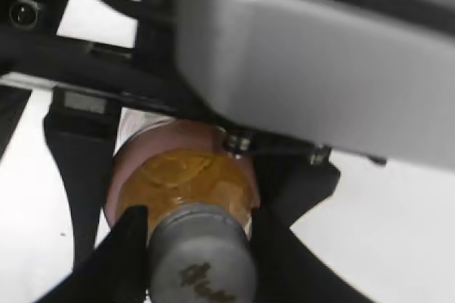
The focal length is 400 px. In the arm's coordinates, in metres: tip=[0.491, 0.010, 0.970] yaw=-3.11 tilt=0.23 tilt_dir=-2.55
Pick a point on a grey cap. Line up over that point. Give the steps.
Grey cap: pixel (202, 269)
Where the gripper would land: (202, 239)
Gap right in the image ≈ -0.005 m
Gap up in the image ≈ 0.004 m
Image right, in the arm's axes = (cos(yaw), sin(yaw)) = (cos(-3.11), sin(-3.11)) = (-1.000, -0.032)
Image up, in the arm's axes = (-sin(yaw), cos(yaw)) = (0.032, -1.000)
Move = gap right × image right + gap up × image up = -0.005 × (-1.000, -0.032) + 0.004 × (0.032, -1.000) = (0.005, -0.004) m
Target = tip + move = (0.491, 0.010) + (0.005, -0.004) = (0.496, 0.006) m
Length of the move = √(0.005² + (-0.004)²) = 0.006 m
Lined up already (within 0.02 m)? 0.006 < 0.02, so yes
